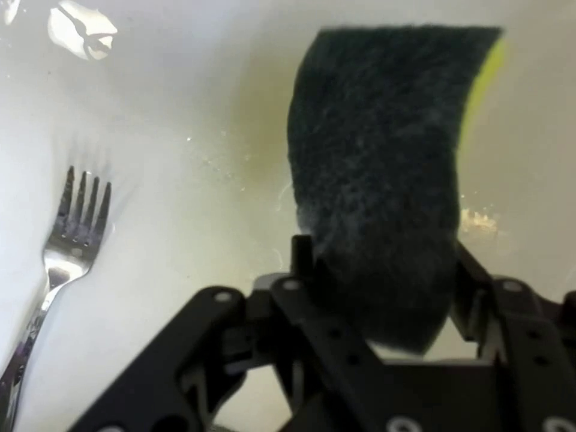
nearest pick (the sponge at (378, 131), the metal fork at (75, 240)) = sponge
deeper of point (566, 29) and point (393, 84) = point (566, 29)
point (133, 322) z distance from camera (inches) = 10.4
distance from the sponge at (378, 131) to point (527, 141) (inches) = 6.3
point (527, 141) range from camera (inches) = 9.9
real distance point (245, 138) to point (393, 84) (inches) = 4.7
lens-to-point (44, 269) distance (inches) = 9.9
